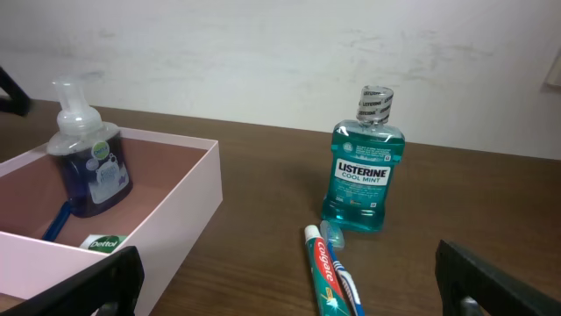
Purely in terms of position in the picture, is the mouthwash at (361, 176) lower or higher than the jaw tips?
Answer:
higher
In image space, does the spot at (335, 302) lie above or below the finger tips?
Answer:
below
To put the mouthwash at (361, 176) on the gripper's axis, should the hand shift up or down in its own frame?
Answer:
down
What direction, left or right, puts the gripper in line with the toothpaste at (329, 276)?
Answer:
right
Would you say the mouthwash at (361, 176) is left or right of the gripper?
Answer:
right
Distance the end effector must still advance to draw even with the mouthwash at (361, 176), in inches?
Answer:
approximately 8.2 inches
